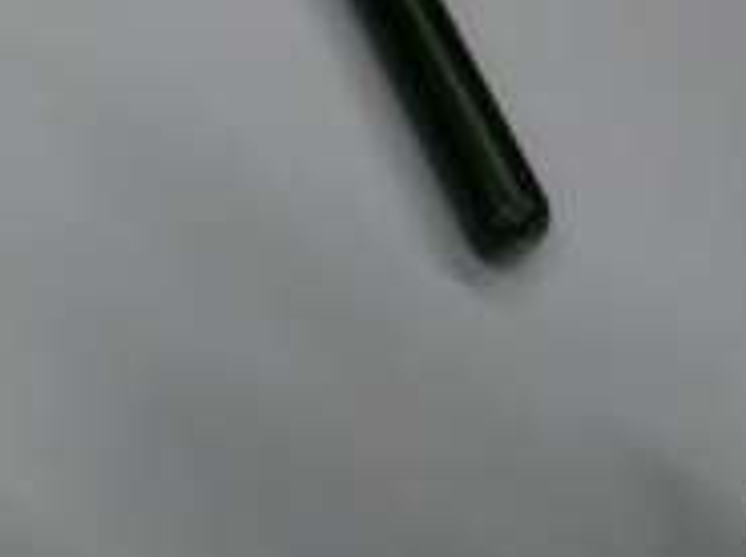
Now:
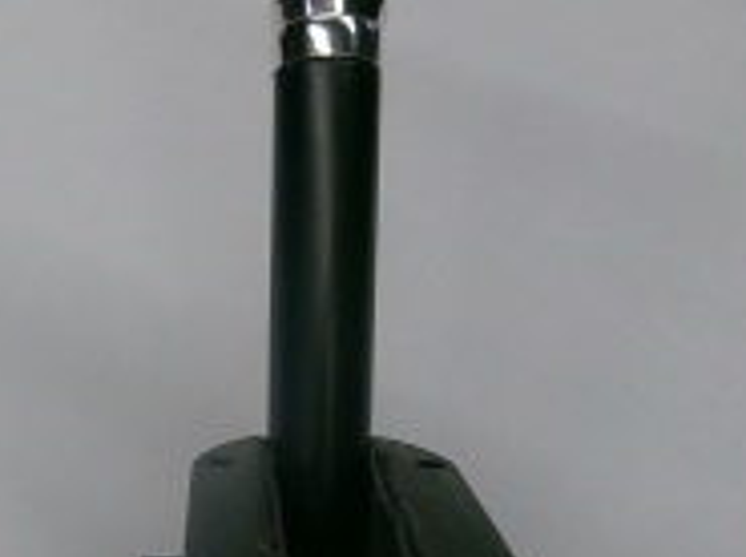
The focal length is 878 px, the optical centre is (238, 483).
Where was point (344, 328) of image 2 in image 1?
moved
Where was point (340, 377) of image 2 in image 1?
moved
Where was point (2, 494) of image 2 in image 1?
[127, 75]
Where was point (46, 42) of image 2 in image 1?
out of view
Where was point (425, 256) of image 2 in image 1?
out of view
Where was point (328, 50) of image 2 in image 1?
out of view
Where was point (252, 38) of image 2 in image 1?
out of view
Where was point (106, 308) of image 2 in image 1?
out of view
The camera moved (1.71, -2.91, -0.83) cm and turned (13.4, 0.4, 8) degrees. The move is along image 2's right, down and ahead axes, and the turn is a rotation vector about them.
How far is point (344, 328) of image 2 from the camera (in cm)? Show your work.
In image 1: it moved, so can't triangulate
Depth ≈ 8.4 cm
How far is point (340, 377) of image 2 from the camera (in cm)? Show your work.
In image 1: it moved, so can't triangulate
Depth ≈ 8.5 cm
